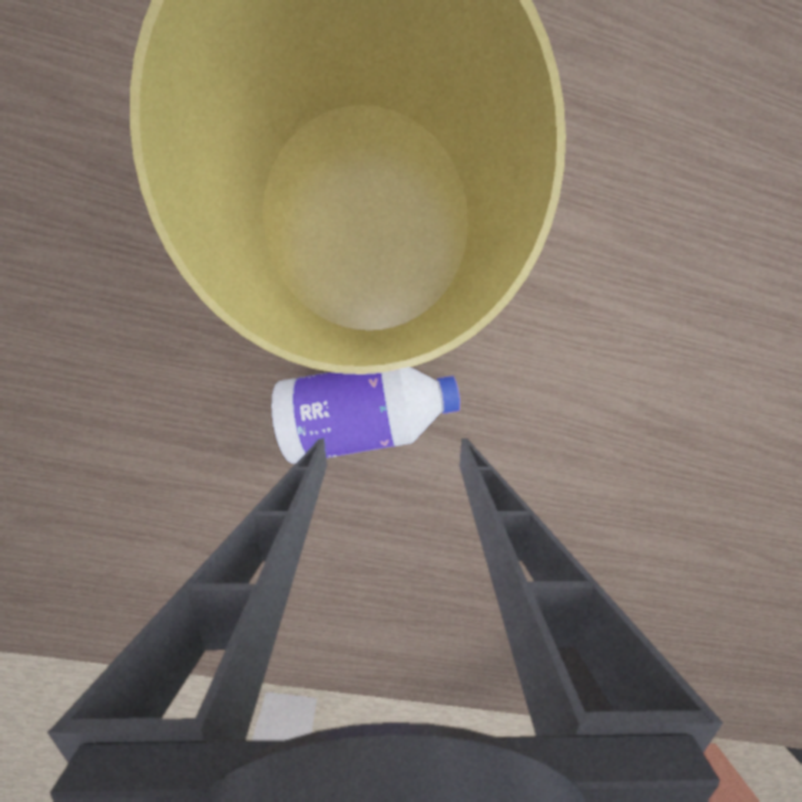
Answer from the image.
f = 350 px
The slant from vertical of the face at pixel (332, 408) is 68°.
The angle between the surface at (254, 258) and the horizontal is 81°.
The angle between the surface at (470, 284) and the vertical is 7°.
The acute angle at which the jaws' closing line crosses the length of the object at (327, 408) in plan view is 10°.
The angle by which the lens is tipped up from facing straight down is 15°.
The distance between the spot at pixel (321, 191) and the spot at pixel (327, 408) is 17 centimeters.
